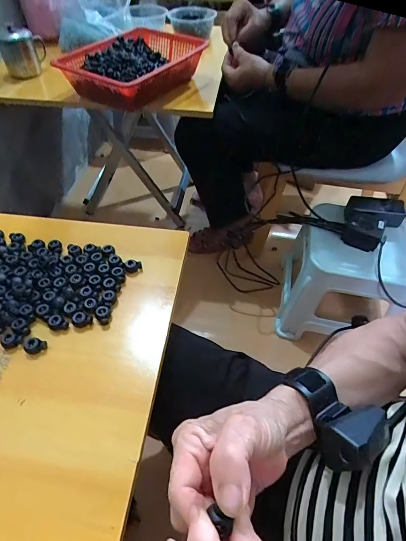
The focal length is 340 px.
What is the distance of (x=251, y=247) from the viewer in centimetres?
119.1

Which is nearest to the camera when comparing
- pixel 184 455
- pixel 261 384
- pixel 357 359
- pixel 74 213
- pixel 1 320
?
pixel 184 455

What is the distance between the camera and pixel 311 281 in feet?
2.577

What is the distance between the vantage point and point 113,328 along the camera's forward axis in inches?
15.33

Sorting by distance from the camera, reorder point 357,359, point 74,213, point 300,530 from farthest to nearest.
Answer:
point 74,213 → point 357,359 → point 300,530

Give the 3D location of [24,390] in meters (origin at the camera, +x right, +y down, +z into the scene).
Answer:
(-0.181, 0.121, 0.341)

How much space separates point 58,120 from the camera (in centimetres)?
119.7

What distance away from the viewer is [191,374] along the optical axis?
0.438 metres

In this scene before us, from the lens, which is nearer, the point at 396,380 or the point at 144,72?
the point at 396,380

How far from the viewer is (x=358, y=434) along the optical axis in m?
0.255

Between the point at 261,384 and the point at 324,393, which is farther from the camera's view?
the point at 261,384

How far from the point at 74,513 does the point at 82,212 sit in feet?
4.089

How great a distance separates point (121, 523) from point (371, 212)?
794 mm

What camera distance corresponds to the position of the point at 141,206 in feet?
4.138

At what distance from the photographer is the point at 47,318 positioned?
1.257 feet

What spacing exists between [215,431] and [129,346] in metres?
0.156

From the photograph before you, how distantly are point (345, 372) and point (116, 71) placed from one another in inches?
27.70

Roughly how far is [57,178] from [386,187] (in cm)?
110.6

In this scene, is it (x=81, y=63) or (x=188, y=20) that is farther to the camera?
(x=188, y=20)

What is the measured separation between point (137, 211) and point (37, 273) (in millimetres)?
893

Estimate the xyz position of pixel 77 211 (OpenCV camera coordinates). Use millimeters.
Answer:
(-511, -242, 1369)

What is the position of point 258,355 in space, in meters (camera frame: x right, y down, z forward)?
(0.153, 0.236, 0.930)

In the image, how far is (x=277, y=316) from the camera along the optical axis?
96.3cm
